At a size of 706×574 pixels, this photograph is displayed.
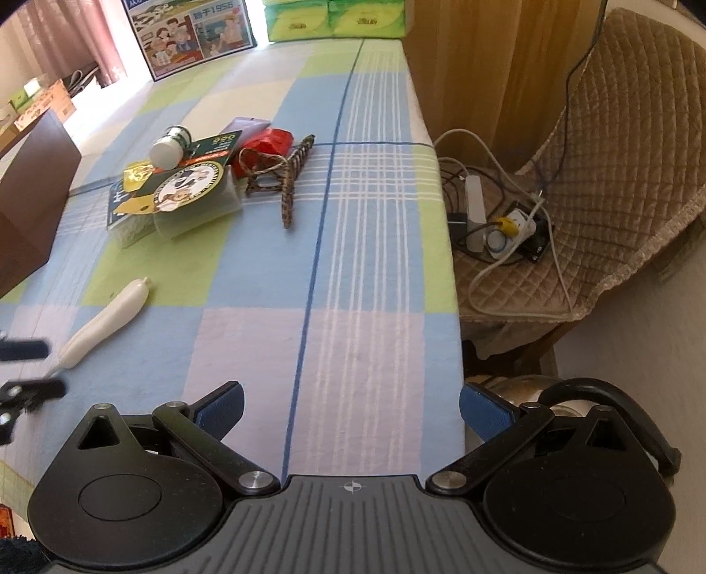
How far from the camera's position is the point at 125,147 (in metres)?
0.344

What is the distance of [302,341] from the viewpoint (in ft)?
0.651

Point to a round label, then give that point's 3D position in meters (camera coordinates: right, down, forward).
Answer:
(176,198), at (-0.137, -0.082, 0.217)

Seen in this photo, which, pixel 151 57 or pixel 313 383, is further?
pixel 151 57

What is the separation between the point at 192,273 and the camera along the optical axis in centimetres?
22.9

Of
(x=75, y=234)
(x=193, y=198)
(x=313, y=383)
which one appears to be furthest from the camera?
(x=75, y=234)

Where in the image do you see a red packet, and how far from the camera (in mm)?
[267,146], 257 mm

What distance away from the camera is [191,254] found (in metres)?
0.238

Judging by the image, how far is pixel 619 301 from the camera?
0.554m

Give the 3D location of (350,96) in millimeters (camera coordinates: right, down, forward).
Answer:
(-5, -243, 331)

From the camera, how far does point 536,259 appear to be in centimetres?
57.7

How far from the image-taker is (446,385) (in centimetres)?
18.0

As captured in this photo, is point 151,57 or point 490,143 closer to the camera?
point 151,57

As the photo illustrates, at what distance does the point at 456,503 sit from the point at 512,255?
0.617 meters

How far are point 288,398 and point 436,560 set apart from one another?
0.154 m

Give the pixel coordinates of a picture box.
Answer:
[193, 35]

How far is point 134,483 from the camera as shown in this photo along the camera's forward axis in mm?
47

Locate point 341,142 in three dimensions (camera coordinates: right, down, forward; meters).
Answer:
(-0.013, -0.155, 0.289)

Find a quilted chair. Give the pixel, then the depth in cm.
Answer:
(595,176), 48.5 cm

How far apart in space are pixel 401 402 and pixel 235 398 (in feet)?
0.314

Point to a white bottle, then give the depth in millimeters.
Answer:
(170, 146), 231 millimeters

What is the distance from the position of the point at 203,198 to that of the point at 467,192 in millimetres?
503
